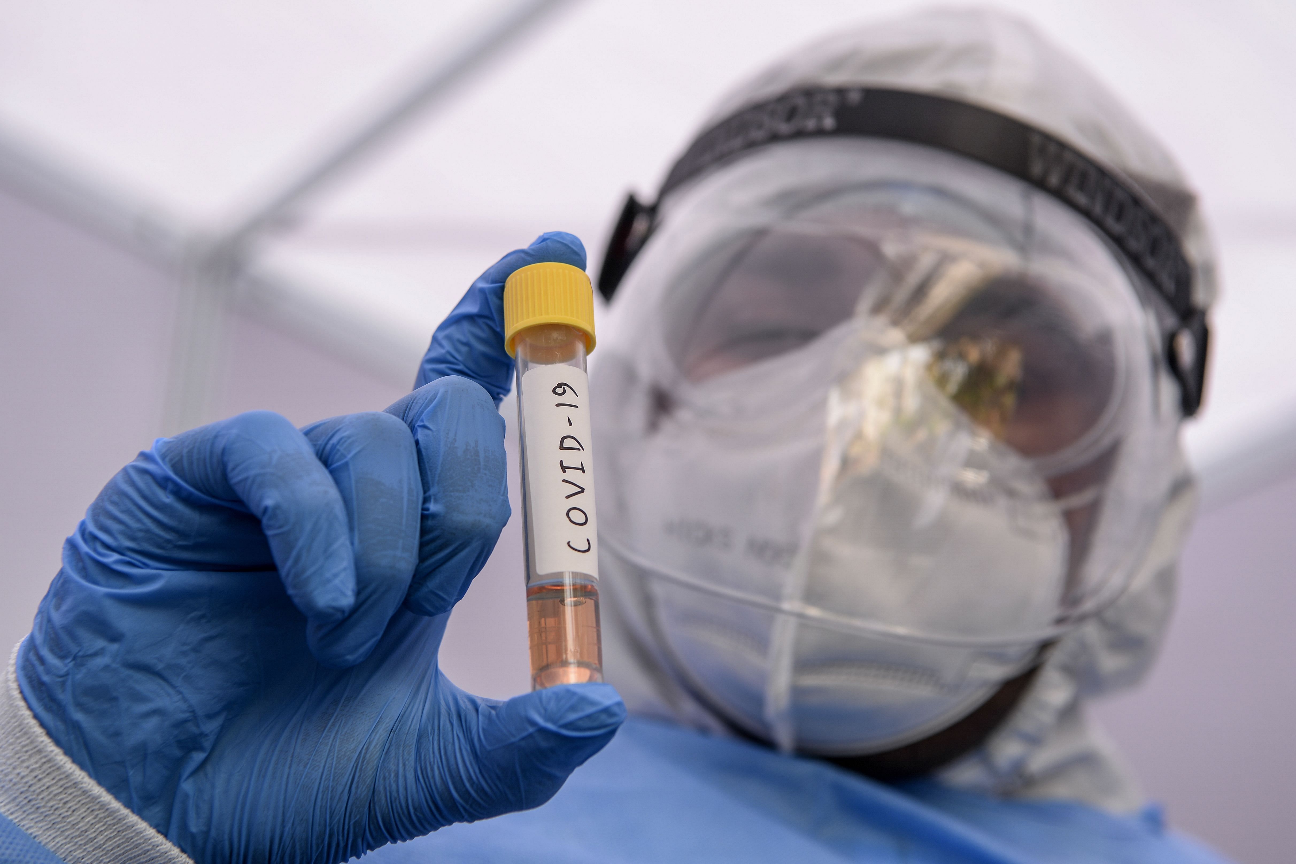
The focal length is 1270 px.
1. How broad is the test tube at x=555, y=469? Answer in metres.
0.014 metres
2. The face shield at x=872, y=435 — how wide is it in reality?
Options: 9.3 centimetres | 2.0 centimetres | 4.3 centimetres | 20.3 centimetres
20.3 centimetres
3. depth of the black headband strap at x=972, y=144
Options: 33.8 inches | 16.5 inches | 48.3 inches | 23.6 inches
16.5 inches
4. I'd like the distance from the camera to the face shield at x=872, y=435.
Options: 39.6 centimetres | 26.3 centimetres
39.6 centimetres
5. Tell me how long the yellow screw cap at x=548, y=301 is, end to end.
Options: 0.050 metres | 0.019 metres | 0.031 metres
0.019 metres
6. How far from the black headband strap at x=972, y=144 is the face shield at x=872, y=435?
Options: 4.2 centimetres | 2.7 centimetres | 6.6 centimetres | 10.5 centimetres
10.5 centimetres
